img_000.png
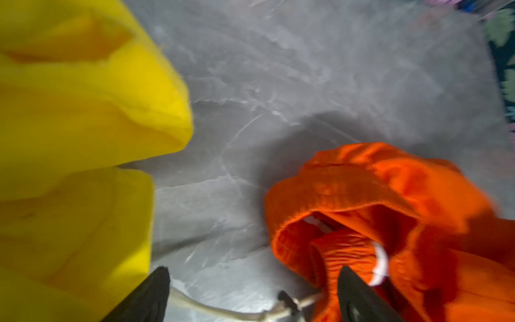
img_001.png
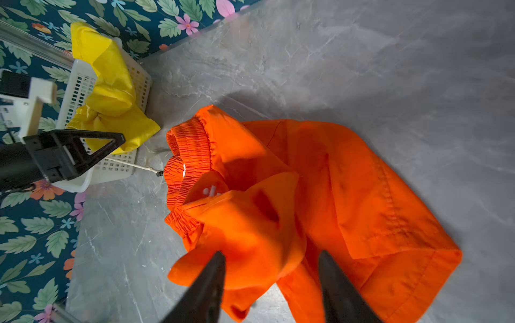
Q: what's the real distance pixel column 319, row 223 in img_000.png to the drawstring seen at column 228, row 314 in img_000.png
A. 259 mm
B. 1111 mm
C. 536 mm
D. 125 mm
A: D
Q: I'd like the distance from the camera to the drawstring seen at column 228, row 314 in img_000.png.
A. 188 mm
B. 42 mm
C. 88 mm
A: A
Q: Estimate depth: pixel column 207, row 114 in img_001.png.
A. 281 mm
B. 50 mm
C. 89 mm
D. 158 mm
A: A
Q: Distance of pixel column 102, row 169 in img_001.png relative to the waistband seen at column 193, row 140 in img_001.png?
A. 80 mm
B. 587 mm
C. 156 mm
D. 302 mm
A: D
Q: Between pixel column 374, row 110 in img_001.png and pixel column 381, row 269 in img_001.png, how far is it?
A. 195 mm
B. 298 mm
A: A
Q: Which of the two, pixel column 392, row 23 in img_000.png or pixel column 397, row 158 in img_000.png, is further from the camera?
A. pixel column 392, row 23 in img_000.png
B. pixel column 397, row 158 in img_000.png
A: A
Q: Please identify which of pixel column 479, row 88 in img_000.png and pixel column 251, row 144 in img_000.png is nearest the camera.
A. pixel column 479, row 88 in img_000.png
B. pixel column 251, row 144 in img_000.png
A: B
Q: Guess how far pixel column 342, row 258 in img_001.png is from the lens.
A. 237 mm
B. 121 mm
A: A
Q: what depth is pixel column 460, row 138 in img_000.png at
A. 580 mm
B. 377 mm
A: B
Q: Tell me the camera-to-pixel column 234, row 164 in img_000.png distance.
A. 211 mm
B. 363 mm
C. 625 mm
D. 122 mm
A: A
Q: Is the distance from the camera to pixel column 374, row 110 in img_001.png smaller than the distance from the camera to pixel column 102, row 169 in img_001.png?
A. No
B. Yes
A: B
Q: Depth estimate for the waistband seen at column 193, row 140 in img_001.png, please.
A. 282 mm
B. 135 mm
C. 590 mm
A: A
